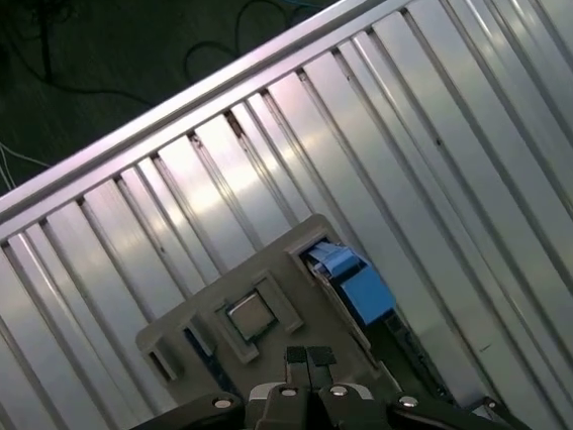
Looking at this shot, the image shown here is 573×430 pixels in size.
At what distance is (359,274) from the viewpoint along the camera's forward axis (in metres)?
0.219

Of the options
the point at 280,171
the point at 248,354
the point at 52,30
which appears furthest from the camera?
the point at 52,30

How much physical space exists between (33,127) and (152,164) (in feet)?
3.456

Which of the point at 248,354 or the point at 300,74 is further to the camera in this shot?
the point at 300,74

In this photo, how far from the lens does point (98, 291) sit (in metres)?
0.367

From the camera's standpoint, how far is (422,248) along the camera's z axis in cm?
38.4

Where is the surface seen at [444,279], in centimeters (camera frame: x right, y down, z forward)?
(15.0, 6.1, 38.5)

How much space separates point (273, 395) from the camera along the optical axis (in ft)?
0.364

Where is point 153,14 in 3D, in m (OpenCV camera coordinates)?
(-0.407, -0.613, 1.202)

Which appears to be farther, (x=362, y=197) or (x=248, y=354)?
(x=362, y=197)

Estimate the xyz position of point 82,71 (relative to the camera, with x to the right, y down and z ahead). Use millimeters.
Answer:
(-618, -436, 1190)

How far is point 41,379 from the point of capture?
362 millimetres

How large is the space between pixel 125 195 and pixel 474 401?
1.262ft

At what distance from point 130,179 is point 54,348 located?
0.171 meters

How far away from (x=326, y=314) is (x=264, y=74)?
233 millimetres

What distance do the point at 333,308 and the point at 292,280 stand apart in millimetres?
46

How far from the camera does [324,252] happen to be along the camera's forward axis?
27.1 centimetres

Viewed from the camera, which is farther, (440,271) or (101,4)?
(101,4)

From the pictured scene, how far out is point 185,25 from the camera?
3.966 feet

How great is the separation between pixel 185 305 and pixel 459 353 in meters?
0.262

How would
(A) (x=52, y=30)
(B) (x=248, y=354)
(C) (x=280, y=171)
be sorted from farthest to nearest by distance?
(A) (x=52, y=30) > (C) (x=280, y=171) > (B) (x=248, y=354)

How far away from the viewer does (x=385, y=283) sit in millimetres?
382

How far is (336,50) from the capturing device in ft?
1.280
